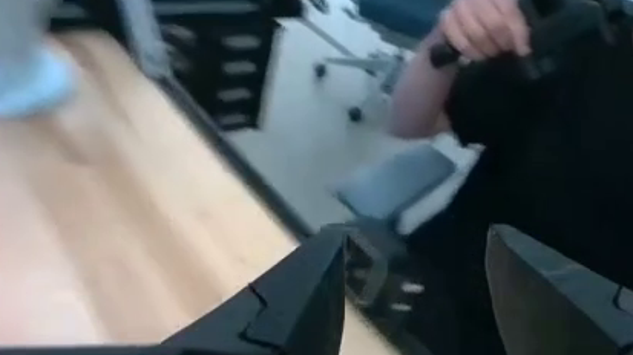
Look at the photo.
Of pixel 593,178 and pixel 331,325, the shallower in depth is pixel 331,325.
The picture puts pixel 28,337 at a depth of 0.294 metres.
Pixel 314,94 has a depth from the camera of 2.403 metres.
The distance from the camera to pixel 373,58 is 2.787 metres.
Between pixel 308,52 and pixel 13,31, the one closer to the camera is pixel 13,31.
